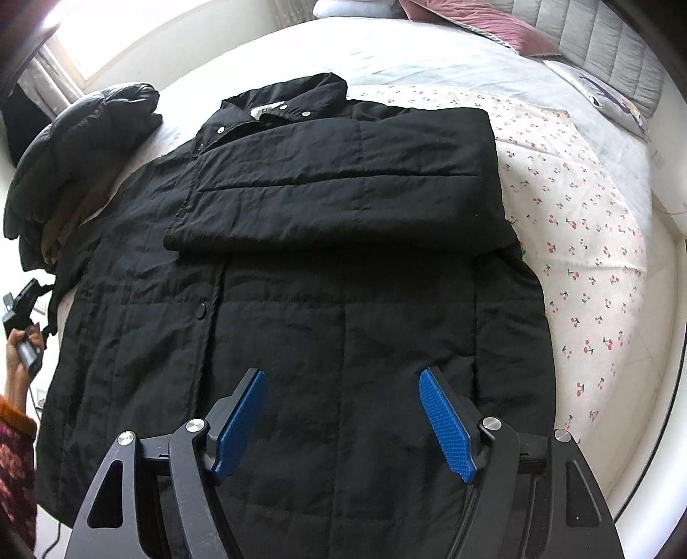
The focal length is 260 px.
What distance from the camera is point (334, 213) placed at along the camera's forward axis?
8.46 inches

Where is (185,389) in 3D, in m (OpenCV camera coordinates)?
(-0.141, 0.080, 0.197)

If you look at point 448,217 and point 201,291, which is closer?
point 448,217

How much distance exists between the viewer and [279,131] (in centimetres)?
25.1

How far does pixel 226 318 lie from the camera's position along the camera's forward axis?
22.0 cm

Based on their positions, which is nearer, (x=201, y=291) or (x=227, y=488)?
(x=227, y=488)

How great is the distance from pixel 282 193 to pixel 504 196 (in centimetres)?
24.1

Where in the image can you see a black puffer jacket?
[86, 133]

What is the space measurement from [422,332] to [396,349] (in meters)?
0.02

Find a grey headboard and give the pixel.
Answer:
[601, 38]

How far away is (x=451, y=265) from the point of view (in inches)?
7.96

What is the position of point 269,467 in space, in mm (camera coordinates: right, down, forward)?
(-57, 127, 168)

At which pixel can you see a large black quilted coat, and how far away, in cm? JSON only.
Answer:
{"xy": [300, 275], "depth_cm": 22.5}

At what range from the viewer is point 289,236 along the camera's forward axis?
21.9cm

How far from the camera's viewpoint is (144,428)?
18.4cm

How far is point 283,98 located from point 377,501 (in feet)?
1.71

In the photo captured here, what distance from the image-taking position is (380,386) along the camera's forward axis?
0.18 m

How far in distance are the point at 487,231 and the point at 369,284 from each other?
10.8cm

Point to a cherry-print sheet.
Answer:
[592,267]

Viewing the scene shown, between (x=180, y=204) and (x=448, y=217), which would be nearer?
(x=448, y=217)

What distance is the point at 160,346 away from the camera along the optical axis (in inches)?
8.59
